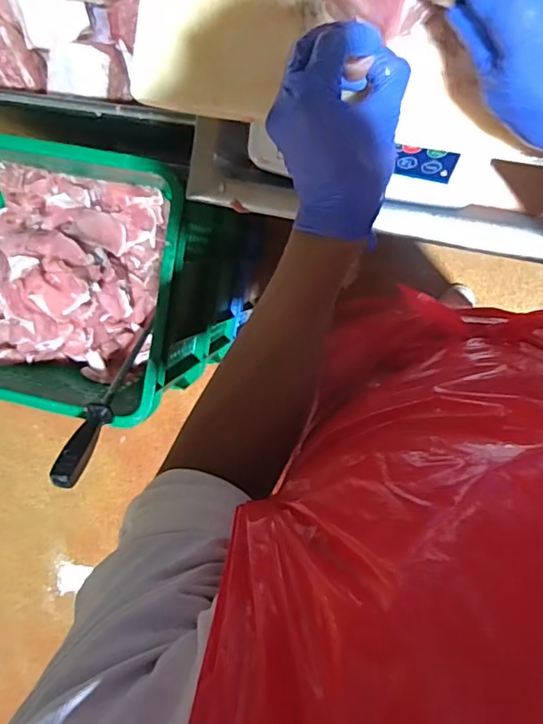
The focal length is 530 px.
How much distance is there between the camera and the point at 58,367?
88.8 cm

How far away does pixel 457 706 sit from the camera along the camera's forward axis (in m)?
0.15

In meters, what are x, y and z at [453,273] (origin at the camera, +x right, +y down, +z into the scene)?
(0.478, -0.231, 1.387)

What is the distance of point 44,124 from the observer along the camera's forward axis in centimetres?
107.9

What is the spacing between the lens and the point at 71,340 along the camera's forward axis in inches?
33.99

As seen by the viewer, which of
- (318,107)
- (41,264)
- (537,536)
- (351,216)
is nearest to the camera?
(537,536)

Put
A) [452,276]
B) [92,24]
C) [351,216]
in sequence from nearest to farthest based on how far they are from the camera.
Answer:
[351,216], [92,24], [452,276]

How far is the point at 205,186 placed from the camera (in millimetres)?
574

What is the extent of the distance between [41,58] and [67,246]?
0.37 m

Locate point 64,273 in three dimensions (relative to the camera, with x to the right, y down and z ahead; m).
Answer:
(-0.302, -0.129, 0.769)

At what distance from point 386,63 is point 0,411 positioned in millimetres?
1631

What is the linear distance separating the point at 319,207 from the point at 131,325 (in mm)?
643

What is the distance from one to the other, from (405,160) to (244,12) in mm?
185

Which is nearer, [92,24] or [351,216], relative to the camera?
[351,216]

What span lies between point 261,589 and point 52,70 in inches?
36.92

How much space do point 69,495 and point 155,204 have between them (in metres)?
1.12

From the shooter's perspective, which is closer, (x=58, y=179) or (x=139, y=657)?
(x=139, y=657)

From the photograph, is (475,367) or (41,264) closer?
(475,367)

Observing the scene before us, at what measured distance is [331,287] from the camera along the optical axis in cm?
39.3

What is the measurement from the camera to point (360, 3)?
13.36 inches

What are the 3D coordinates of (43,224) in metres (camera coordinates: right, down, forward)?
(-0.361, -0.218, 0.836)

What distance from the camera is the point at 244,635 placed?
0.18 meters

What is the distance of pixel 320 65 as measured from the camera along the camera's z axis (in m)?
0.31
